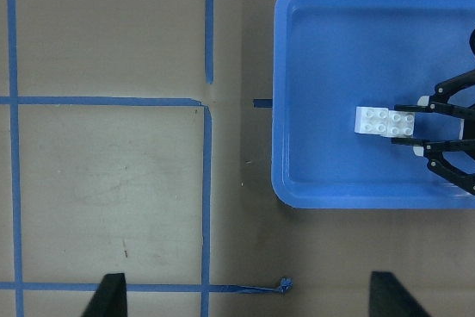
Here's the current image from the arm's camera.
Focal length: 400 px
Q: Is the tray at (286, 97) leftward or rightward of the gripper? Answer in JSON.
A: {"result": "right"}
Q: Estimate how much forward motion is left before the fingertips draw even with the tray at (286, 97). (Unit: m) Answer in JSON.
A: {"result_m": 0.342}
